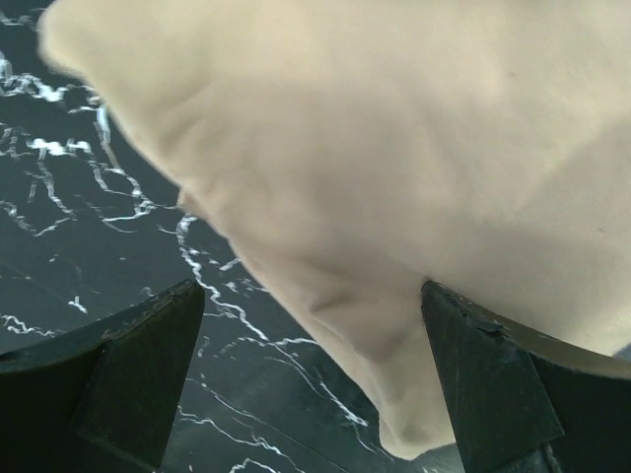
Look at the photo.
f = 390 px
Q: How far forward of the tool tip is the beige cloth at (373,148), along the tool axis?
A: Around 2.8 centimeters to go.
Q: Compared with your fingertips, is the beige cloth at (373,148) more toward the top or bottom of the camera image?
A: The beige cloth at (373,148) is closer to the top edge than the fingertips.
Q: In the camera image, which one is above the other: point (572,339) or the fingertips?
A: The fingertips appear above point (572,339) in the camera image.
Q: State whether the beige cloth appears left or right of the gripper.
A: Should be right.
